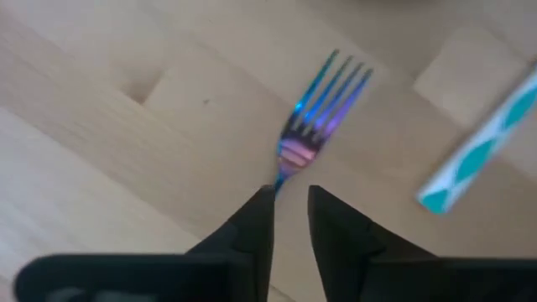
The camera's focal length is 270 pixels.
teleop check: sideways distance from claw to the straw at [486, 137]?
0.099 m to the right
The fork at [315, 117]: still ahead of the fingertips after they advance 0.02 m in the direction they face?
Yes
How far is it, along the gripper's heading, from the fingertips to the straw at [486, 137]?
0.033 m
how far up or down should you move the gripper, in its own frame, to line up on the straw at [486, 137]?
0.014 m up
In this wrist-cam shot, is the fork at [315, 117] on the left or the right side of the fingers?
Right
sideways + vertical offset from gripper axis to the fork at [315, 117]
0.014 m to the right and 0.023 m up
